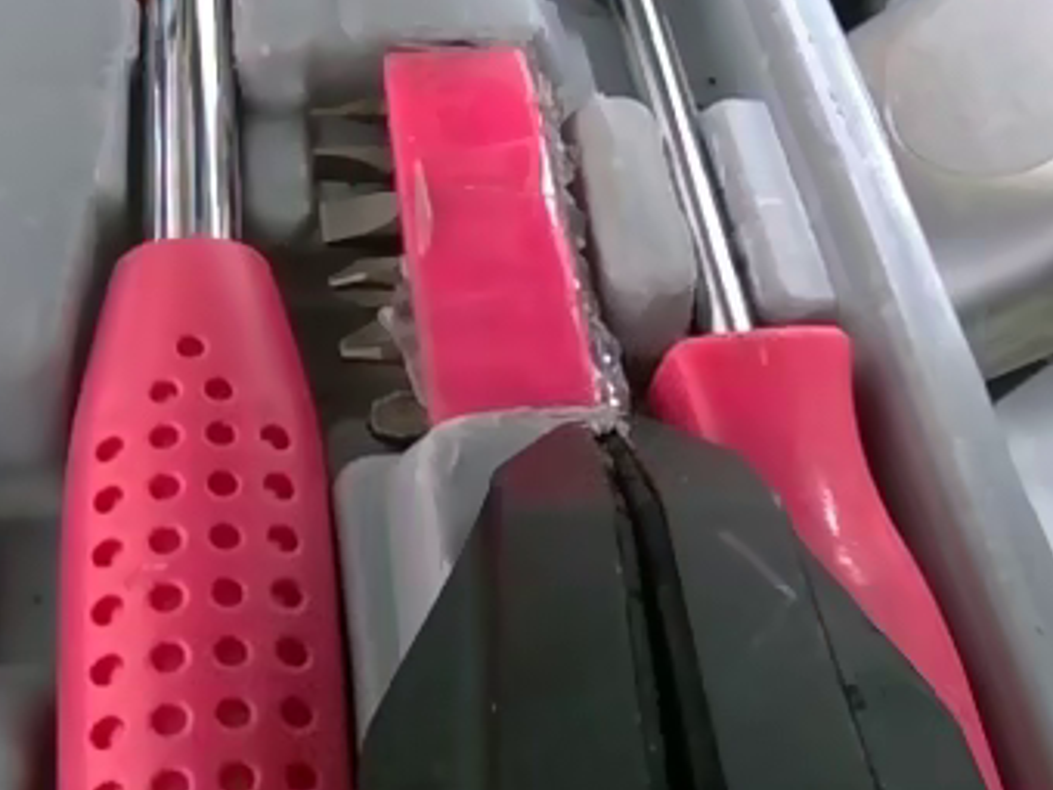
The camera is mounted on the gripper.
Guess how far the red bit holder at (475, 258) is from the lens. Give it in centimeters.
11.5 centimeters from the camera.
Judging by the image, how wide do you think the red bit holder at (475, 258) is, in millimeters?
Roughly 16 millimeters.
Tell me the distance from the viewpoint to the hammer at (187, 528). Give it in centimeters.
That's 9.4 centimeters.
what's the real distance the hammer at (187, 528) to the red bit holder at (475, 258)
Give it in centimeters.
~3.7 centimeters
